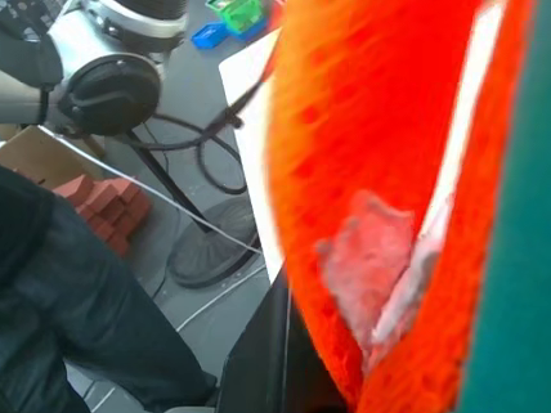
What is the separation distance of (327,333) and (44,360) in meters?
0.742

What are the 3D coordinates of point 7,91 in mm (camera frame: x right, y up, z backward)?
(-157, 67, -315)

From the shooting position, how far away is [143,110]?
12.90 inches

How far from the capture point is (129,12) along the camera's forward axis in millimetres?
302

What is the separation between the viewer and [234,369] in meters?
0.068

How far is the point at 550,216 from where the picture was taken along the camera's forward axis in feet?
0.147

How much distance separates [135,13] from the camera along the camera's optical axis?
0.303 m

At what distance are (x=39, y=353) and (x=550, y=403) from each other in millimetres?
760

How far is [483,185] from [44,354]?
762mm

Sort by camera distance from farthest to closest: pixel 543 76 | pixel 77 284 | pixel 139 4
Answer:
pixel 77 284
pixel 139 4
pixel 543 76

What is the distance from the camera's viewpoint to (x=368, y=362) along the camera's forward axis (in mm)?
59

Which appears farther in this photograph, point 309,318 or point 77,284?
point 77,284

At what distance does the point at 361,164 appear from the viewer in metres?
0.060

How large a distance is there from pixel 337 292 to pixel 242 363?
17mm

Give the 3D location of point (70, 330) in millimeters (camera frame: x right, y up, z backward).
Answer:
(-289, -175, -736)

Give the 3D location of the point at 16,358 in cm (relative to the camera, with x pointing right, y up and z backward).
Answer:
(-33.1, -19.5, -67.0)

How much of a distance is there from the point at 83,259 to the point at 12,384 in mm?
179

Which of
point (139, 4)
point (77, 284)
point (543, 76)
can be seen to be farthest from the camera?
point (77, 284)

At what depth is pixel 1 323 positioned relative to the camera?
2.163 feet

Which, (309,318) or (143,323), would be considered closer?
(309,318)

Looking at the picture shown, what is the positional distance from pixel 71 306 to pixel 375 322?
73.8 centimetres

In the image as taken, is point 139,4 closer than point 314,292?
No

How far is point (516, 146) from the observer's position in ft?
0.152
